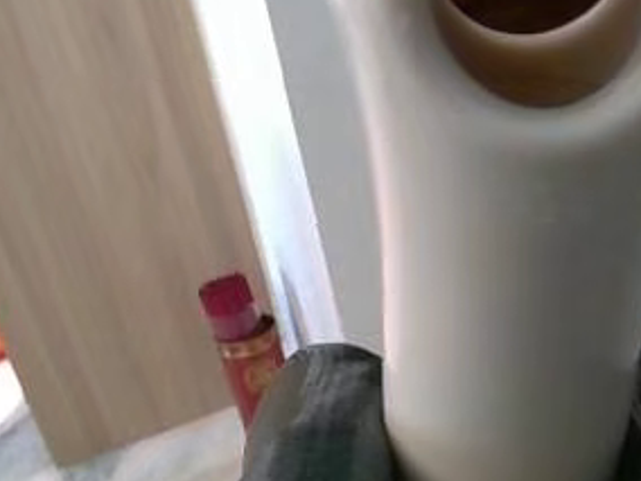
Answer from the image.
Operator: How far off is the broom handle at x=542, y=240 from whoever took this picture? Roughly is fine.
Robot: 6 centimeters
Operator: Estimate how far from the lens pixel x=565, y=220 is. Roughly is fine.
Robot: 6 centimeters
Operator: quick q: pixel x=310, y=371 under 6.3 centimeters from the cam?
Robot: no
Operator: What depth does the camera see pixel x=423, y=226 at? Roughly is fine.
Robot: 6 centimeters
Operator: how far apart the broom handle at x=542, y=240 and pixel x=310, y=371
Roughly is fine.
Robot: 3 centimeters
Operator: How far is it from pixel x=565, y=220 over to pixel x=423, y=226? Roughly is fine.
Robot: 1 centimeter
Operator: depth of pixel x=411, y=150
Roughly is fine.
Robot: 6 centimeters
